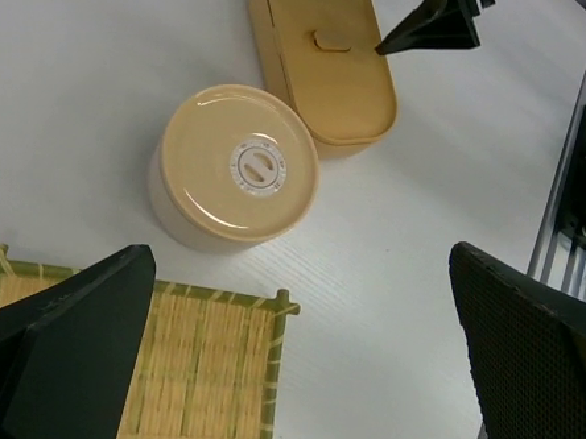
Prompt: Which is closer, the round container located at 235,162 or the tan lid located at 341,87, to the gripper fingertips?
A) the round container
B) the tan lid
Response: A) the round container

